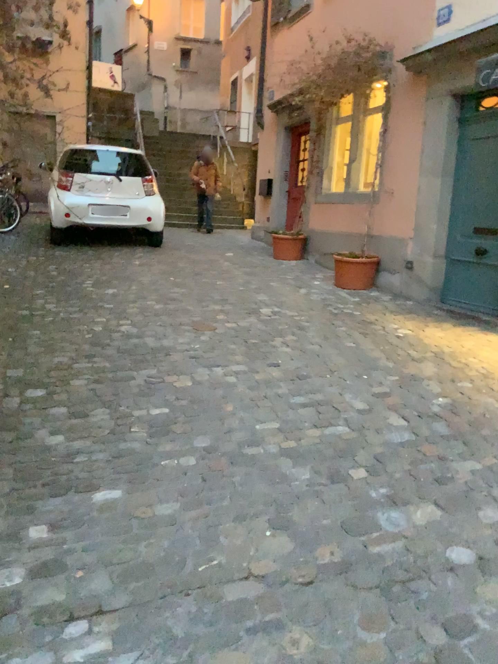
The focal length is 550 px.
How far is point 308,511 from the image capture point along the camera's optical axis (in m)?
2.11

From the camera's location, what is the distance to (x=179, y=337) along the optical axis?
13.5 ft

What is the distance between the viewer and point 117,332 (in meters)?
4.16

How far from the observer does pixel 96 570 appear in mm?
1746

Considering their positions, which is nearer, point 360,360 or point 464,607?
point 464,607

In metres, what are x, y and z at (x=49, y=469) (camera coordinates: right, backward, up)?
(-0.85, -2.34, -0.62)

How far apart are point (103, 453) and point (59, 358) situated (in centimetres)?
131

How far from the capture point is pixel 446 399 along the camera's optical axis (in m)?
3.20

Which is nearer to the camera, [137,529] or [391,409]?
[137,529]

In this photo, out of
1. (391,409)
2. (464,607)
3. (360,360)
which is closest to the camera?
(464,607)

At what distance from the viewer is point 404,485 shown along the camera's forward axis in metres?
2.31

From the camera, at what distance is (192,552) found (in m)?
1.85

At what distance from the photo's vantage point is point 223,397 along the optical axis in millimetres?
3135

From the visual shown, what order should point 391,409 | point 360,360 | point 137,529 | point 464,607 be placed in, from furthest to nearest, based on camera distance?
1. point 360,360
2. point 391,409
3. point 137,529
4. point 464,607

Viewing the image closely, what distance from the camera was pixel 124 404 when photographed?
2967mm

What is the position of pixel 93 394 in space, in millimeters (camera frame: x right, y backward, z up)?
(-868, -3076, -390)

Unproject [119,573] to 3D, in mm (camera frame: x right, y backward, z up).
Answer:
(-408, -1738, -788)

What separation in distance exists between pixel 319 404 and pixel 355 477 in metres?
0.76

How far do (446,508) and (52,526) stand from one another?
1.50m

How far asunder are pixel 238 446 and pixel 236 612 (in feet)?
3.36

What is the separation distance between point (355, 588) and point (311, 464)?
0.76m

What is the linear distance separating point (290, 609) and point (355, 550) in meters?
0.38

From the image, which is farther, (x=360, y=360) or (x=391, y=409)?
(x=360, y=360)
